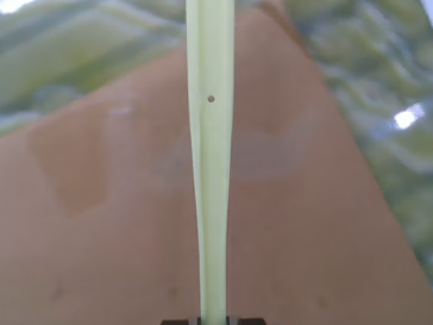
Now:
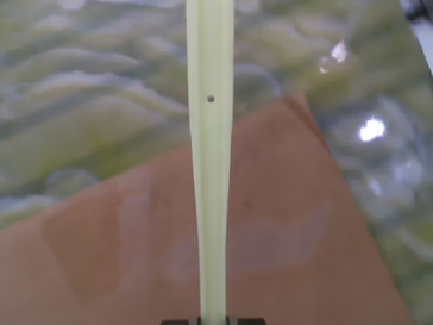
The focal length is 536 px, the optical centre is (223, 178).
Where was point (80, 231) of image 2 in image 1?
[63, 144]
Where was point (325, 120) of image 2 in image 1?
[305, 27]
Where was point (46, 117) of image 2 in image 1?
[30, 34]
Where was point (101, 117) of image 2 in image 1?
[83, 33]
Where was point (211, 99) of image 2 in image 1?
moved
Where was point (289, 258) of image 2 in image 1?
[271, 169]
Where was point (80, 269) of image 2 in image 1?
[64, 182]
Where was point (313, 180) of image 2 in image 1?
[294, 89]
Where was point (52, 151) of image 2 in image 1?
[36, 68]
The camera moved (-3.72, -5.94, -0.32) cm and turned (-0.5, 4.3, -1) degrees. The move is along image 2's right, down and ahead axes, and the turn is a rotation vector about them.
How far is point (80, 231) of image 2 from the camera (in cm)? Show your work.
Match in image 1: (63, 144)
Lens distortion: small
Corrected for the turn = (63, 144) rotated by (0.5, -4.3, 1) degrees = (19, 135)
Parallax in y = 135 - 231 = -96 px
Pixels from centre = 135 - 178 = -43 px
Depth = (focal length * move down - pixels from centre * move ahead) / parallax = (536 * (-5.94) - (-43) * (-0.32)) / (-96) = (-3183.84 - 13.76) / (-96) = -3197.6 / (-96) = 33.3 cm
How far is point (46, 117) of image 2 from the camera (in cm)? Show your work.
Match in image 1: (30, 34)
Lens distortion: small
Corrected for the turn = (30, 34) rotated by (0.5, -4.3, 1) degrees = (-15, 21)
Parallax in y = 21 - 117 = -96 px
Pixels from centre = 21 - 178 = -157 px
Depth = (focal length * move down - pixels from centre * move ahead) / parallax = (536 * (-5.94) - (-157) * (-0.32)) / (-96) = (-3183.84 - 50.24) / (-96) = -3234.08 / (-96) = 33.7 cm
